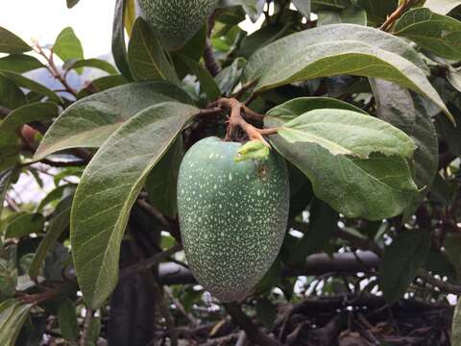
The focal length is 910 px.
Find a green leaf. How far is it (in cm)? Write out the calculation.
Position in the image: (120, 190)
Edges: (80, 286), (158, 104)
Apparent span = sqrt((158 - 80)^2 + (286 - 104)^2) = 198 px
Actual span ≈ 10.2 cm
Distance from the camera = focal length * actual span / apparent span = 910 * 10.2 / 198 = 46.9 cm
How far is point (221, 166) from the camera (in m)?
0.46
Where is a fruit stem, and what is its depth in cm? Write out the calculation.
Position in the image: (242, 122)
Edges: (217, 101), (269, 145)
Apparent span = sqrt((269 - 217)^2 + (145 - 101)^2) = 68 px
Actual span ≈ 3.6 cm
Distance from the camera = focal length * actual span / apparent span = 910 * 3.6 / 68 = 48.2 cm
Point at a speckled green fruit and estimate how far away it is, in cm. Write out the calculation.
Position in the image: (231, 216)
Edges: (228, 143), (233, 299)
Apparent span = sqrt((233 - 228)^2 + (299 - 143)^2) = 156 px
Actual span ≈ 7.9 cm
Distance from the camera = focal length * actual span / apparent span = 910 * 7.9 / 156 = 46.1 cm
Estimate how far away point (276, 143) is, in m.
0.48
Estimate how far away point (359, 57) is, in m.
0.45
